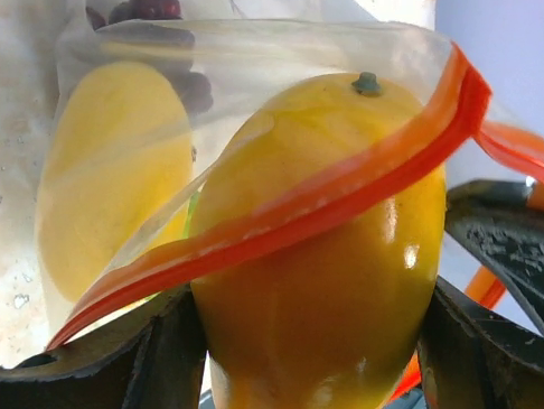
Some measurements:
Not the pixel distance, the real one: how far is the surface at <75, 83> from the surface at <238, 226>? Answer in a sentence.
That's roughly 22.4 centimeters.

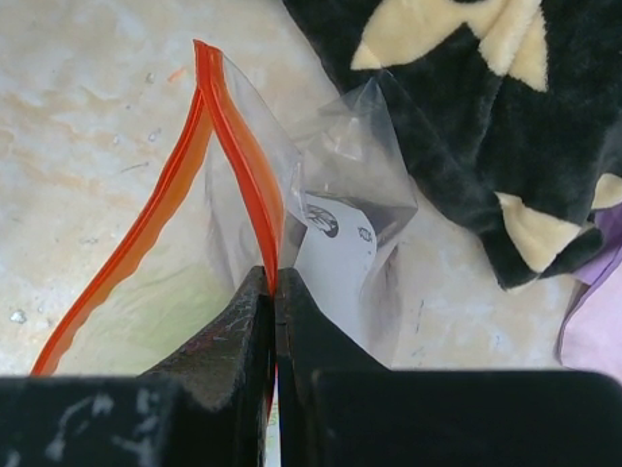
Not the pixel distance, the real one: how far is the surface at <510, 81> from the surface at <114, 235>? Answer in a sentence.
That's roughly 25.6 centimeters.

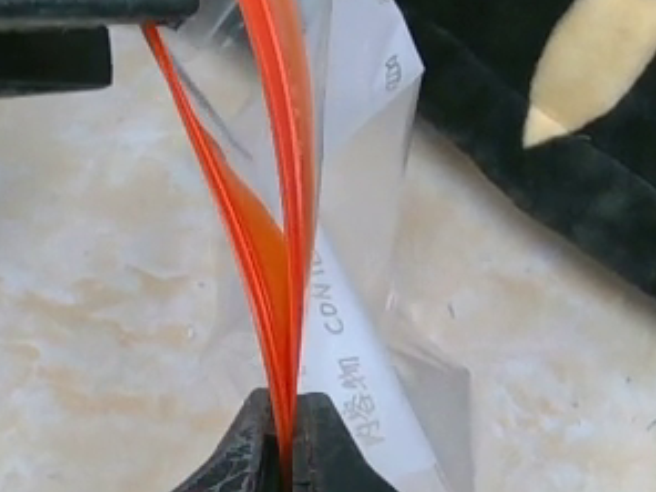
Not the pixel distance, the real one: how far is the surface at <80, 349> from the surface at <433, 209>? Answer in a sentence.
That's roughly 17.3 centimeters.

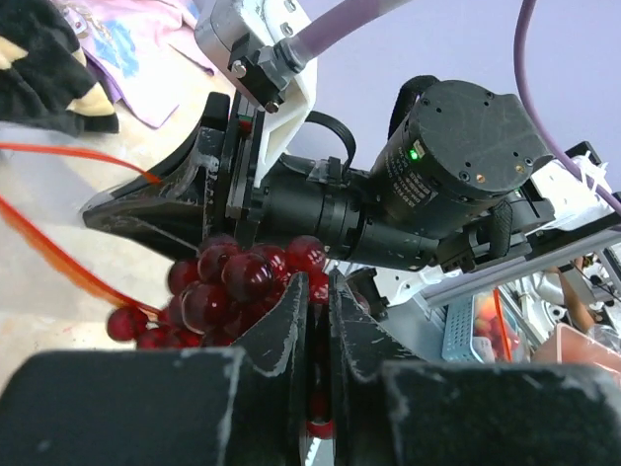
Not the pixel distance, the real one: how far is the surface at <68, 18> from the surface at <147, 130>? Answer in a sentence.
That's roughly 17.3 centimeters.

